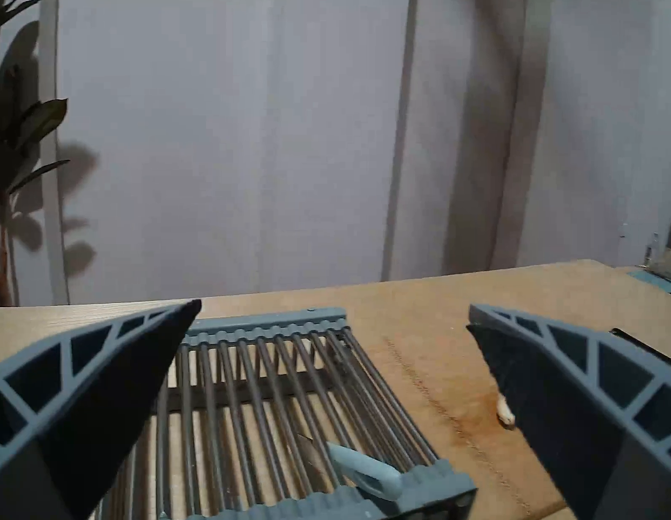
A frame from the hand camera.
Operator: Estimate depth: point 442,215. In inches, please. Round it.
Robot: 82
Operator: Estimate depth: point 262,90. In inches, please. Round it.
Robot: 61
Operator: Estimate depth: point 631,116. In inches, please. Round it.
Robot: 82
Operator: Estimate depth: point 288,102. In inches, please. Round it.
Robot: 57
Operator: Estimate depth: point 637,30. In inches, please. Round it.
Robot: 75
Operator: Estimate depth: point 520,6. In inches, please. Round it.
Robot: 72
